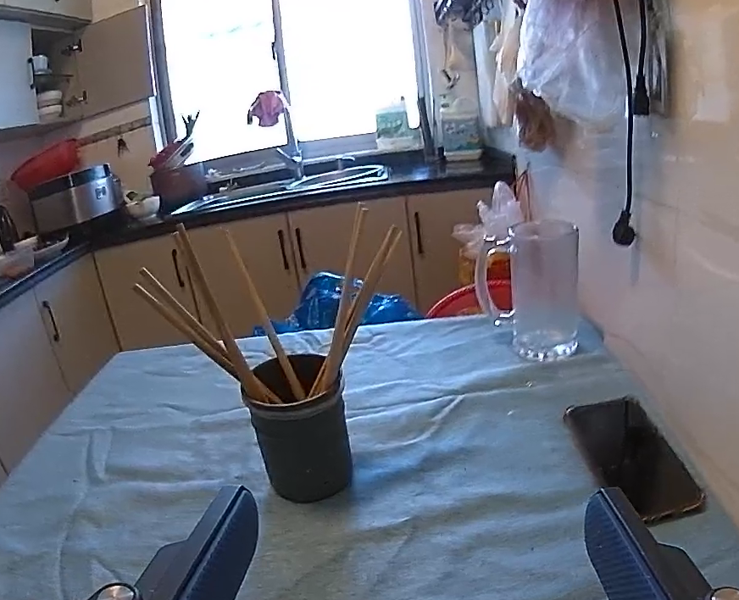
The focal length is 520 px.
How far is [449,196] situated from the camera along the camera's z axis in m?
1.561

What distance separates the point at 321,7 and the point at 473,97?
2.557ft

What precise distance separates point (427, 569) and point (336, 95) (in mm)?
2044

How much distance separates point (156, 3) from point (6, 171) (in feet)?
3.153

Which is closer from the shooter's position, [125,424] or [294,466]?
[294,466]

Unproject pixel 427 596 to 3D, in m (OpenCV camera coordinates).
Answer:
(0.035, 0.195, 0.302)

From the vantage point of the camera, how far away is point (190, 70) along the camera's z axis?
205.9 cm

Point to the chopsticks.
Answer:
(261,311)

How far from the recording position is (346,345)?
0.403 m

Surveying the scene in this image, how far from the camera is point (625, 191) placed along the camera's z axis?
0.755 metres

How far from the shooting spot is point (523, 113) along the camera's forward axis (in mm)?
1094

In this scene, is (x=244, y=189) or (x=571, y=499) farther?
(x=244, y=189)

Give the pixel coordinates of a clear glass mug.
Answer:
(545, 290)

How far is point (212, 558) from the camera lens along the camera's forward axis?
90 millimetres

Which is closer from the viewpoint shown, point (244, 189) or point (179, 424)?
point (179, 424)

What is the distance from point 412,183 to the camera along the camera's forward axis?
1.556m

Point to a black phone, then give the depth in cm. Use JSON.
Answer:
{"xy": [634, 459], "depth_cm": 38.3}

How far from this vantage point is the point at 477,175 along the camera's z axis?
60.86 inches

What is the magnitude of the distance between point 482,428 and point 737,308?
32.5cm

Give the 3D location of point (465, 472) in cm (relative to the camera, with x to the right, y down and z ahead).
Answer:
(8.1, 14.6, 42.0)
